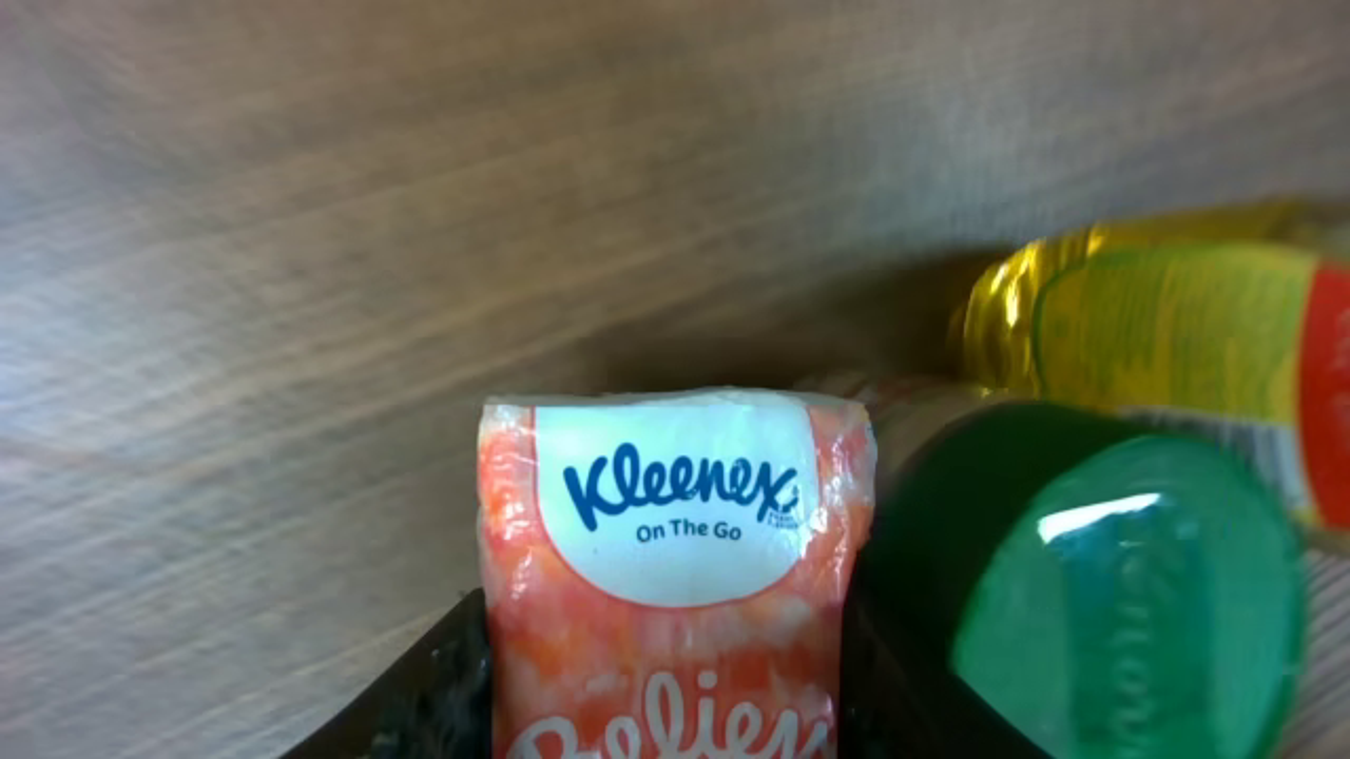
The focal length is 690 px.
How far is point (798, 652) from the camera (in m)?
0.078
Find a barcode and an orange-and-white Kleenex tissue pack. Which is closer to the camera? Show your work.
Barcode: pixel (1262, 443), depth ~ 11.5 cm
Orange-and-white Kleenex tissue pack: pixel (678, 504), depth ~ 7.6 cm
Comparison: 7.6 < 11.5
Answer: orange-and-white Kleenex tissue pack
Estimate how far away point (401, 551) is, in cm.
14.5
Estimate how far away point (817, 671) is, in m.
0.079
